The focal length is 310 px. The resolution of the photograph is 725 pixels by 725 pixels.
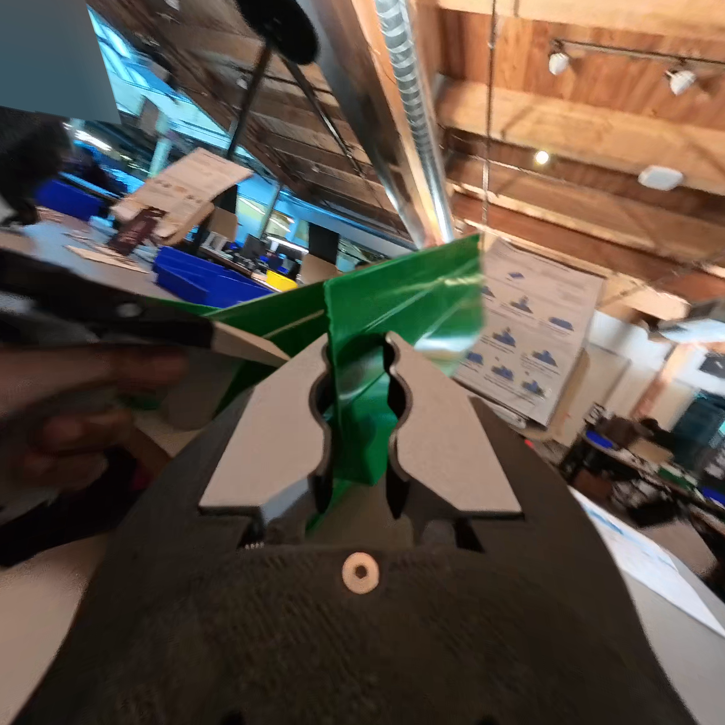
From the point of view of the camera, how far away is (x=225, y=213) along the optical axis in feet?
8.597

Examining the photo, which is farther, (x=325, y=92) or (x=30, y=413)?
(x=325, y=92)

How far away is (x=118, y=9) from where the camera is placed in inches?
167.19

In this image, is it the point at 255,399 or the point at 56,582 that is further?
the point at 56,582

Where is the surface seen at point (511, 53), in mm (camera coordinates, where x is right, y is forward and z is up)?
(1326, 2719, 2746)

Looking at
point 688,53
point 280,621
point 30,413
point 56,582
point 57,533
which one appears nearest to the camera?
point 280,621

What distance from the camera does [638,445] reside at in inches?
145.44

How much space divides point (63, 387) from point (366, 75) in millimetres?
3964

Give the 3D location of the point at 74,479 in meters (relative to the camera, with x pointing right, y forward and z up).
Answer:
(-0.130, 0.139, -0.053)

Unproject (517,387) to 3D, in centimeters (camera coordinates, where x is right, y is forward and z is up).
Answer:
(31.5, 62.5, -5.1)

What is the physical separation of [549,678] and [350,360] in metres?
0.102

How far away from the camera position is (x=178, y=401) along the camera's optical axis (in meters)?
0.157

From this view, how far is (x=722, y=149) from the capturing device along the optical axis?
252.2cm

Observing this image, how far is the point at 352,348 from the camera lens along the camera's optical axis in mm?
129

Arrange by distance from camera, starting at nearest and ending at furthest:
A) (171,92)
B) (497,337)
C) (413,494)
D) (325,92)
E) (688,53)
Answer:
(413,494)
(497,337)
(688,53)
(325,92)
(171,92)

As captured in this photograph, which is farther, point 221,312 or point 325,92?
point 325,92

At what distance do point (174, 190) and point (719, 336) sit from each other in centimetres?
632.6

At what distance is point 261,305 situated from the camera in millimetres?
214

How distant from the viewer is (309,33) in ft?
4.502

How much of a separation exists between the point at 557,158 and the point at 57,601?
16.384ft

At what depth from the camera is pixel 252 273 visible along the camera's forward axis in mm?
2402

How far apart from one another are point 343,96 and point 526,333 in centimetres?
321.2

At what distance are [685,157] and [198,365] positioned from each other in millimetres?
4129
